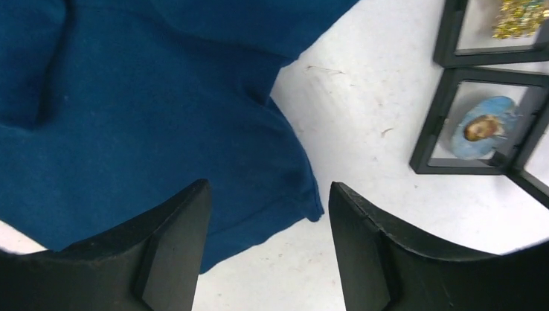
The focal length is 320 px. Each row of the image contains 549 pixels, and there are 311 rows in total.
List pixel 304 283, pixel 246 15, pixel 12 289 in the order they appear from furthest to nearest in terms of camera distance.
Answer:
1. pixel 304 283
2. pixel 246 15
3. pixel 12 289

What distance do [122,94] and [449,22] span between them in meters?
0.165

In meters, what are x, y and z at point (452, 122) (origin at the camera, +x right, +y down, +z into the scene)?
(0.104, -0.019, 0.187)

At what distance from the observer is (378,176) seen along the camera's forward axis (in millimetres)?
211

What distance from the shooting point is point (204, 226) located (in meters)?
0.135

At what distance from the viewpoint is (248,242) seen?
0.218m

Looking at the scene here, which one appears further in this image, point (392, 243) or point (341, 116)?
point (341, 116)

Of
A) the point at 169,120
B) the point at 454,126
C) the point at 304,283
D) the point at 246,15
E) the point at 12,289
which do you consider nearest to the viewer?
the point at 12,289

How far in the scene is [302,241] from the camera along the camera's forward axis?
9.11 inches

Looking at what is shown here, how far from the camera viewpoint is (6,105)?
129mm

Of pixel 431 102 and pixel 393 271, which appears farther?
pixel 431 102

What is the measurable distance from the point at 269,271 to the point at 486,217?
17.3cm

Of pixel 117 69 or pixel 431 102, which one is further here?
pixel 431 102

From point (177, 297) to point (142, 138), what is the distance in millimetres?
95

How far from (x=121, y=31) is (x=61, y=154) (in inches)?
2.90

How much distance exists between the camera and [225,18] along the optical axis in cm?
12.7

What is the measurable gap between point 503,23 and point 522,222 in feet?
0.582

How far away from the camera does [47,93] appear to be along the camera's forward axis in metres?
0.146

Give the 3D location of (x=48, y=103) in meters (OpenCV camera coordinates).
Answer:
(-0.105, -0.024, 0.148)

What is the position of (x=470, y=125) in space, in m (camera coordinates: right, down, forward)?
(0.113, -0.017, 0.184)

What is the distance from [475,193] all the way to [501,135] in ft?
0.184

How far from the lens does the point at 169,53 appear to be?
0.464 feet

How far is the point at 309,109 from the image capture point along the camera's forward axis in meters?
0.179
